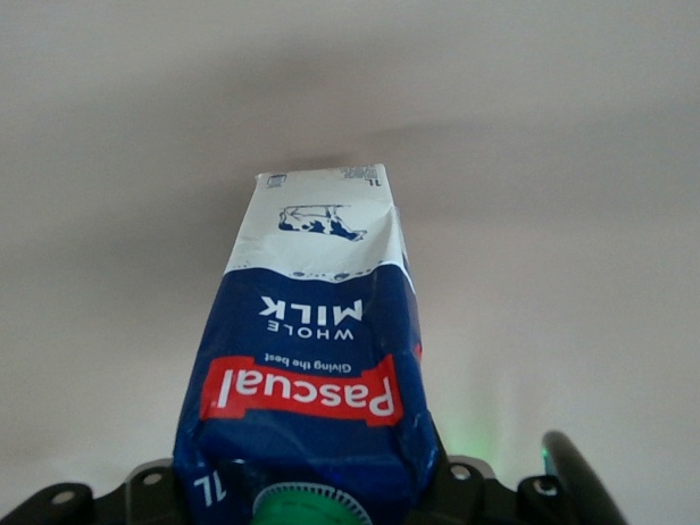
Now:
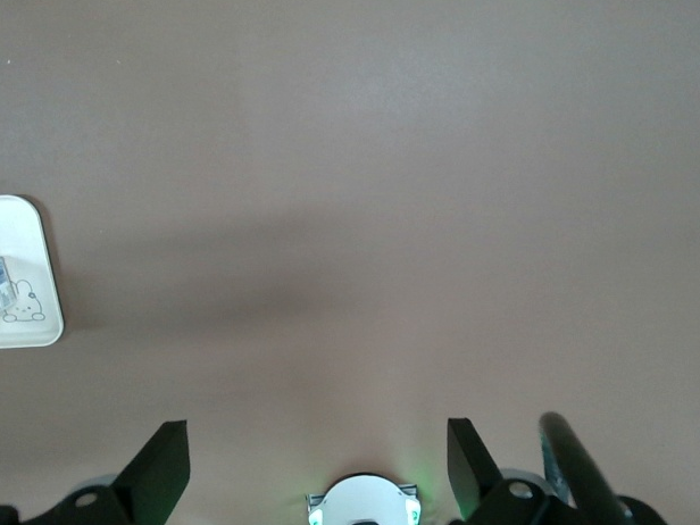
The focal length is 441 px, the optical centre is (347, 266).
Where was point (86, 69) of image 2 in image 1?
out of view
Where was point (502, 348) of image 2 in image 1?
[612, 310]
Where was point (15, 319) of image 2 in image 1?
out of view
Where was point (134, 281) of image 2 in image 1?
out of view
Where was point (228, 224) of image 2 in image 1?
[106, 150]
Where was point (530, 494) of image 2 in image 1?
on the gripper
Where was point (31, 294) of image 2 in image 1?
out of view
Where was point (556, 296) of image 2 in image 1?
out of view
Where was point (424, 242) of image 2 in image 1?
[473, 145]
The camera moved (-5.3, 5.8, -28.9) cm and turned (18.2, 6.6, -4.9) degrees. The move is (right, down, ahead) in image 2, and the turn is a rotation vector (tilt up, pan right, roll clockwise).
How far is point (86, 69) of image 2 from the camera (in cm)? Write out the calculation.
Match in image 1: out of view, so can't triangulate
Depth by eye ≈ 55.6 cm
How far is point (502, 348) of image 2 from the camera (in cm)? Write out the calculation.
Match in image 1: (612, 310)
Lens distortion: small
Without the rotation = (612, 310) rotated by (-18.2, -6.6, 4.9) degrees = (557, 476)
Disparity in y = 476 - 348 = 128 px
Pixels from centre = 476 - 266 = 210 px
Depth = (focal length · move down - pixels from centre · move ahead) / disparity = (441 · 5.8 - 210 · (-28.9)) / 128 = (2557.8 - (-6069)) / 128 = 8626.8 / 128 = 67.4 cm
